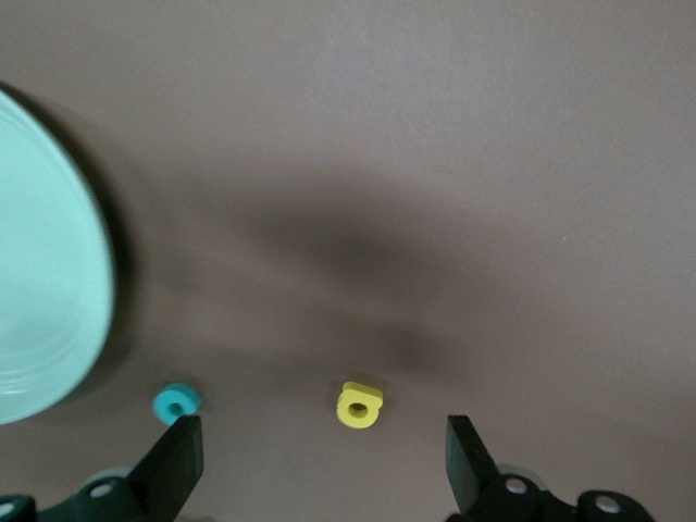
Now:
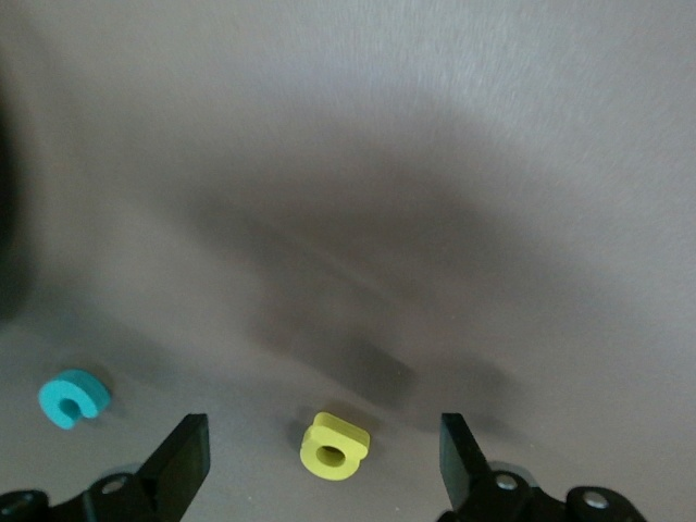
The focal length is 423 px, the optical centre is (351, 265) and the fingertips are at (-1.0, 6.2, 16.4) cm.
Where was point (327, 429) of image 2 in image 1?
[353, 391]
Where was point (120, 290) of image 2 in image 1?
[202, 320]
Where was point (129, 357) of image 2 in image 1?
[213, 366]
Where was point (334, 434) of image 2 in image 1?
[358, 394]
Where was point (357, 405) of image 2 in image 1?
[371, 372]
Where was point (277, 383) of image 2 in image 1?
[314, 366]
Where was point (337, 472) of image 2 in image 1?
[364, 421]
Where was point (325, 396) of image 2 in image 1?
[348, 370]
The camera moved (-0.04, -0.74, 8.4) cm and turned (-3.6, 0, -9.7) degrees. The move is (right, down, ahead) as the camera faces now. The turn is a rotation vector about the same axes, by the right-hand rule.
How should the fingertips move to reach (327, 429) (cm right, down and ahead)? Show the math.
Same point in image 1: (353, 391)
Lens distortion: small
Without the rotation = (353, 391) rotated by (3.6, 0, 9.7) degrees = (334, 361)
Shift in y = 361 - 429 = -68 px
Pixels from centre = 361 - 265 = 96 px
Depth = (focal length * move down - pixels from centre * move ahead) / shift = (423 * (-0.74) - 96 * 8.4) / (-68) = (-313.02 - 806.4) / (-68) = -1119.42 / (-68) = 16.5 cm
Right of the camera = (x - centre x) * depth / focal length = (327 - 351) * 16.5 / 423 = -0.9 cm
Down from the camera = (y - centre y) * depth / focal length = (429 - 265) * 16.5 / 423 = 6.4 cm
Offset = (right, down, depth) - fingertips = (-0.9, 6.4, 16.5) - (-1.0, 6.2, 16.4) = (0.1, 0.2, 0.1) cm
Between the fingers? yes
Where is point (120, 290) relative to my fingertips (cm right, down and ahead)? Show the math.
Same point in image 1: (202, 320)
Lens distortion: small
Without the rotation = (202, 320) rotated by (3.6, 0, 9.7) degrees = (198, 268)
Shift in x = 198 - 120 = 78 px
Pixels from centre = 198 - 351 = -153 px
Depth = (focal length * move right - pixels from centre * move ahead) / shift = (423 * (-0.04) - (-153) * 8.4) / 78 = (-16.92 - (-1285.2)) / 78 = 1268.28 / 78 = 16.3 cm
Right of the camera = (x - centre x) * depth / focal length = (120 - 351) * 16.3 / 423 = -8.9 cm
Down from the camera = (y - centre y) * depth / focal length = (290 - 265) * 16.3 / 423 = 1.0 cm
Offset = (right, down, depth) - fingertips = (-8.9, 1.0, 16.3) - (-1.0, 6.2, 16.4) = (-7.9, -5.2, -0.1) cm
Between the fingers? no
